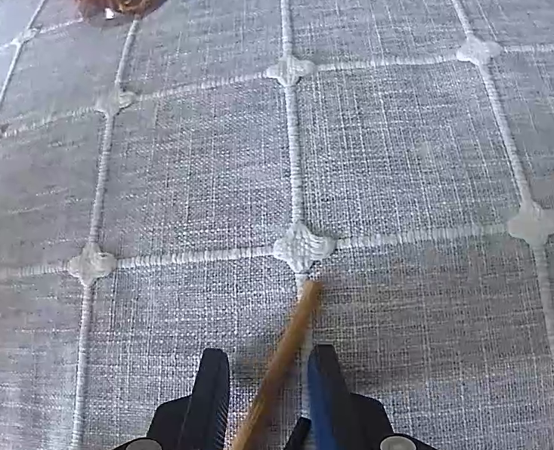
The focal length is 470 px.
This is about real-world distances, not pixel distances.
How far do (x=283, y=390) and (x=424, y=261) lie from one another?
0.053 meters

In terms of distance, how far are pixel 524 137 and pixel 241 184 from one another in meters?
0.095

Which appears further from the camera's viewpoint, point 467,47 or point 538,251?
point 467,47

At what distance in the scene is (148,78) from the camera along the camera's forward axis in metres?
0.178

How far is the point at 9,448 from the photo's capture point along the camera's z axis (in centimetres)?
12.5

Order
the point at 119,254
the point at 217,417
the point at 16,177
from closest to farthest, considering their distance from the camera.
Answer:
the point at 217,417 < the point at 119,254 < the point at 16,177

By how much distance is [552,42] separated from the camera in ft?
0.486

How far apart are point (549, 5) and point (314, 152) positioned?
4.87 inches

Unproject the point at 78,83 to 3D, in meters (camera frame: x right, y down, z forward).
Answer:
(-0.087, -0.064, 0.187)

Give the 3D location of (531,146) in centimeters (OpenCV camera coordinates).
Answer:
(8.2, -2.6, 13.4)

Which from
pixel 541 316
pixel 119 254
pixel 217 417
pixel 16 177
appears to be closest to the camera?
pixel 217 417

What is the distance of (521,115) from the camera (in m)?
0.139

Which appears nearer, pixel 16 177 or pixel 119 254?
pixel 119 254

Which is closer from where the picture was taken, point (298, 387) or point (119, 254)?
point (298, 387)

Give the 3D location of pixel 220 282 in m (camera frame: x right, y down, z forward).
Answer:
(-0.017, 0.017, 0.137)

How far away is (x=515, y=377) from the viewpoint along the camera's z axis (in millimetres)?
108

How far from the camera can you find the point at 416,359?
4.58 inches

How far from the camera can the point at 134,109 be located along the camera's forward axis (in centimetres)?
17.3

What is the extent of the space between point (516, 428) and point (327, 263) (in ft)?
0.232

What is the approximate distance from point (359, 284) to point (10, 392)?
12.2 centimetres

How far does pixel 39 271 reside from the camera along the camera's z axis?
15.1 centimetres

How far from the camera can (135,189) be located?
0.157m

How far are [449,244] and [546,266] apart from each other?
30 mm
